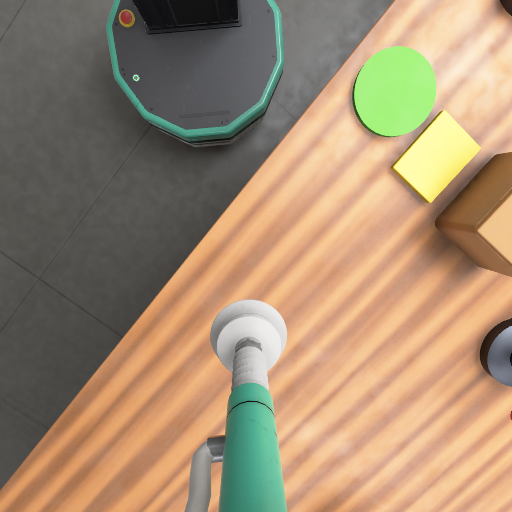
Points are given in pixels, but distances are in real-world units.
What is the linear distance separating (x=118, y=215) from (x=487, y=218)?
1286mm

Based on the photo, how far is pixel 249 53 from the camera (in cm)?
99.0

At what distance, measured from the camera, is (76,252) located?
4.401ft

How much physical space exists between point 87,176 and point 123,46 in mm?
525

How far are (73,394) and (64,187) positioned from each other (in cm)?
94.3

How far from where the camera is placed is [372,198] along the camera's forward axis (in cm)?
41.2

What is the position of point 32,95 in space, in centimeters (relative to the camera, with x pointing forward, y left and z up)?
(121.8, 86.2, 61.9)

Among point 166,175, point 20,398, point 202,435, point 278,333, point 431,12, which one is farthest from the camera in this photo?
point 20,398

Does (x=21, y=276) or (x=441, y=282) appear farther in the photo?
(x=21, y=276)

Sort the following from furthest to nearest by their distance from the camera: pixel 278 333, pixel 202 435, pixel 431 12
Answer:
pixel 202 435
pixel 431 12
pixel 278 333

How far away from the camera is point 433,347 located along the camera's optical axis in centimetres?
45.7

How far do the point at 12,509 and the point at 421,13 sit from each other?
891 mm

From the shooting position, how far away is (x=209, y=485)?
90 mm

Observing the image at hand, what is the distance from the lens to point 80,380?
1.457m

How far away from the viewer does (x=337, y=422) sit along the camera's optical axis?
1.560 ft

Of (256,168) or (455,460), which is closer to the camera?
(455,460)

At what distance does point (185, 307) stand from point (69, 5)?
1368mm

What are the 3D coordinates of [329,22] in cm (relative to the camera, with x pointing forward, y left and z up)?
(120.4, -28.0, 88.9)

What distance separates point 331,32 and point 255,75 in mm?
456

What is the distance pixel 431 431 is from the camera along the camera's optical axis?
1.589 feet

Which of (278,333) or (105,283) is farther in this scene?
(105,283)

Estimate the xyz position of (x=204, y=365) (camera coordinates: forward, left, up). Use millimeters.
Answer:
(450, 73, -156)

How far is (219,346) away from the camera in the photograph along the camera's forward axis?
0.170 meters
